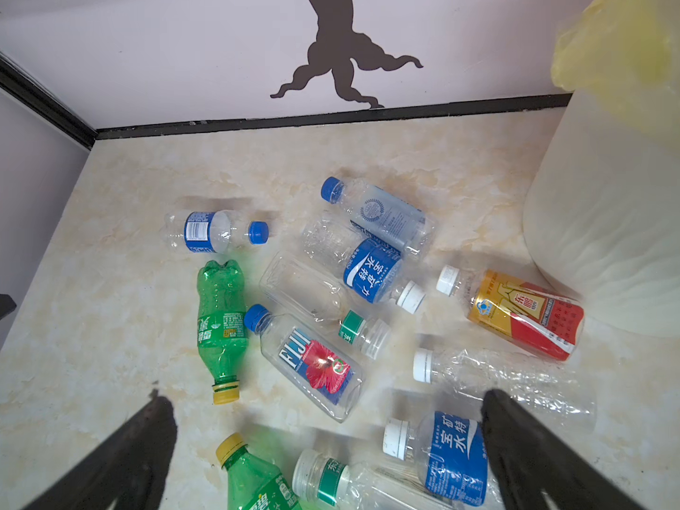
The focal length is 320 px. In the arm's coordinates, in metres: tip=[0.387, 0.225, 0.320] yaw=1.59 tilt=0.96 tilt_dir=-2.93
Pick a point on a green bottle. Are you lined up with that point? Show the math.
Green bottle: pixel (222, 341)
Spot straight below the gripper: (394, 400)
Offset right in the picture ~ -0.193 m
Offset up in the picture ~ 0.061 m
Picture right, in the arm's axes = (cos(yaw), sin(yaw)) = (cos(1.59), sin(1.59)) = (-0.019, 1.000)
Picture up, in the arm's axes = (-sin(yaw), cos(yaw)) = (-1.000, -0.019)
Move = offset right * picture right + offset up * picture up = -0.193 * (-0.019, 1.000) + 0.061 * (-1.000, -0.019) = (-0.057, -0.194) m
New position = tip + move = (0.387, 0.225) + (-0.057, -0.194) = (0.330, 0.031) m
Length of the move = sqrt((-0.057)**2 + (-0.194)**2) = 0.202 m
Lined up (within 0.02 m)? 0.202 >= 0.02, so no
